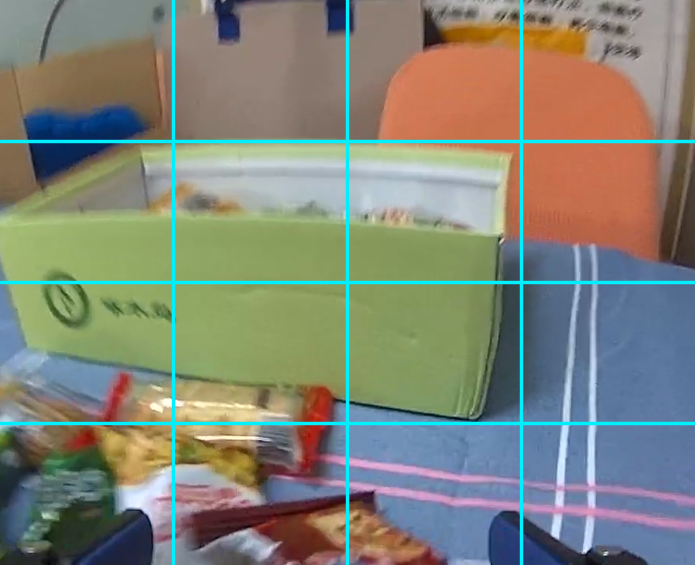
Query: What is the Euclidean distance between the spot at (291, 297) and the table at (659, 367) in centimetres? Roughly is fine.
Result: About 21 cm apart.
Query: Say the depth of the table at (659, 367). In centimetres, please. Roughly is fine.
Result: 29 cm, roughly.
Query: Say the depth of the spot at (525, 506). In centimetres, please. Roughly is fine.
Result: Somewhere near 21 cm.
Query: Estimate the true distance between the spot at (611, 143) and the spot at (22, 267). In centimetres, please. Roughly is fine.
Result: The distance is about 64 cm.
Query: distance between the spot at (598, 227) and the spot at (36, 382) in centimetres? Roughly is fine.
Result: Approximately 63 cm.
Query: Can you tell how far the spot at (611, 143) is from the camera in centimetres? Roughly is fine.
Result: 65 cm or so.
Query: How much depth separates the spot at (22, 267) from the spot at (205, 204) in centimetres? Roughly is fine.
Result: About 7 cm.
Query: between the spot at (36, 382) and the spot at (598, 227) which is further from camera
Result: Farther: the spot at (598, 227)
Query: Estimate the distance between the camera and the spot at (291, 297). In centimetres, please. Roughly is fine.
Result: Somewhere near 26 cm.
